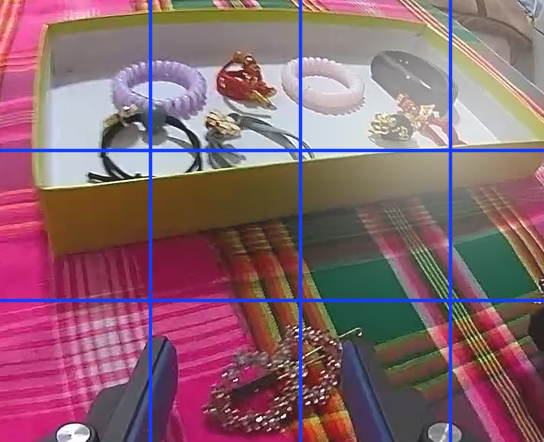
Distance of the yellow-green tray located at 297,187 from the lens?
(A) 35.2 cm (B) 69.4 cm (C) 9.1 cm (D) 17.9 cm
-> (D) 17.9 cm
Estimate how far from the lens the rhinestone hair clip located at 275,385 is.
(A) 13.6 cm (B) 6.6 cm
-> (A) 13.6 cm
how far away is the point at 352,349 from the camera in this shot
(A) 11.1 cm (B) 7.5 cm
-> (A) 11.1 cm
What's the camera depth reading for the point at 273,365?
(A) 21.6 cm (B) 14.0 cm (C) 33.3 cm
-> (B) 14.0 cm
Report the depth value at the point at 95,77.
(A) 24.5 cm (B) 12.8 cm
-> (A) 24.5 cm
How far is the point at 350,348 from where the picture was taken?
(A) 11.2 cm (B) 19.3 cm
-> (A) 11.2 cm
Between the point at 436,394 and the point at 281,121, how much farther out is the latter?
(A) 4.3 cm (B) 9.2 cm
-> (B) 9.2 cm
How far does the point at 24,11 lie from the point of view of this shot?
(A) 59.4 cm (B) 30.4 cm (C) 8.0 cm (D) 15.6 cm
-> (B) 30.4 cm
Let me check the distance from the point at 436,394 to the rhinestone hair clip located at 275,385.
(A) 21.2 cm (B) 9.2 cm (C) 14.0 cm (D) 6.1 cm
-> (D) 6.1 cm
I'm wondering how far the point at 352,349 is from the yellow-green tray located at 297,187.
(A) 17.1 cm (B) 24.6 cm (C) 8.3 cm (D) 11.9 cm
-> (C) 8.3 cm
